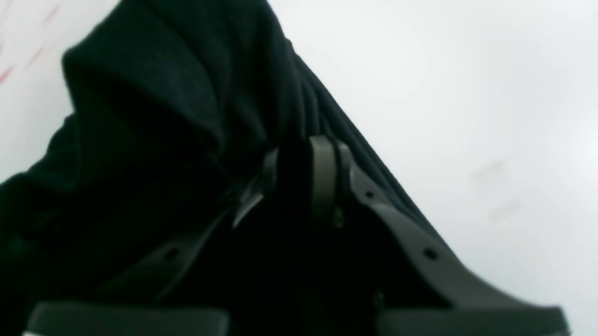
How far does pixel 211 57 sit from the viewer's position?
0.107 metres

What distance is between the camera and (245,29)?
11.0 centimetres

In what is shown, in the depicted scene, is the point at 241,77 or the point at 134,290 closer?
the point at 134,290

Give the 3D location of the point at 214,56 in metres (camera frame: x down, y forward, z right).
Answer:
(-0.048, 0.107, -0.038)

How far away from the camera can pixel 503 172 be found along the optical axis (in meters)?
0.101

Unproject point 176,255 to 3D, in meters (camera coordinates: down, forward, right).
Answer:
(0.021, 0.061, -0.031)

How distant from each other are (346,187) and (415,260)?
3.5 cm

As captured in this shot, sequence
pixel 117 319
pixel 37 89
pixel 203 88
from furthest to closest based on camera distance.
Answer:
pixel 37 89 > pixel 203 88 > pixel 117 319

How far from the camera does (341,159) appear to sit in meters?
0.093

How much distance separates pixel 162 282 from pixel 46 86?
0.592 ft

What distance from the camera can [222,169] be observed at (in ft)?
0.369

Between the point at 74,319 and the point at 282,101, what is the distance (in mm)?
95

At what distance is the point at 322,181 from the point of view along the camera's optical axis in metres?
0.092

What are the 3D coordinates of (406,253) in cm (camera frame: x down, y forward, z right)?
(2.0, 6.2, 2.5)

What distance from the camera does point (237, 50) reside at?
11.1 centimetres

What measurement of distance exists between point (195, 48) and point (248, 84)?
0.025m

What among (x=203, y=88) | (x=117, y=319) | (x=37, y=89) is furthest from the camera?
(x=37, y=89)

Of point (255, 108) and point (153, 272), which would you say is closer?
point (153, 272)

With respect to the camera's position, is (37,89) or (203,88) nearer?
(203,88)

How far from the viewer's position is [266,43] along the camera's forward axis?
0.111 m

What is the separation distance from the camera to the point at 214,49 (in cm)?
10.7

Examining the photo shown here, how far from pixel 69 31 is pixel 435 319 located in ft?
0.769

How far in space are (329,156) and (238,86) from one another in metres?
0.054
